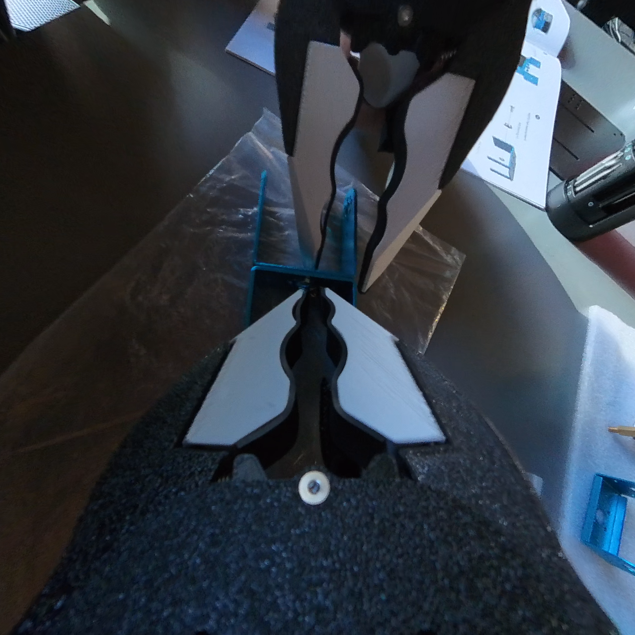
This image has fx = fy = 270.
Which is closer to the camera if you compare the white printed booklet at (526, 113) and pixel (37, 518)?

pixel (37, 518)

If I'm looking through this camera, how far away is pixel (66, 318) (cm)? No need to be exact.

13 cm

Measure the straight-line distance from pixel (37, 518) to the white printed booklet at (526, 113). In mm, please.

446 mm

